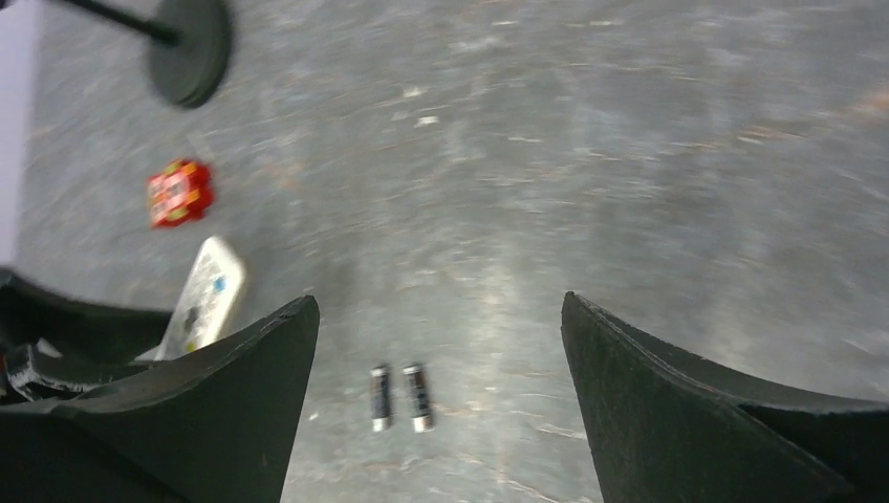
TCP to the remote control seen at (217, 277) along tool axis = 3.9 inches
required lateral move for the remote control seen at (217, 277) = Left
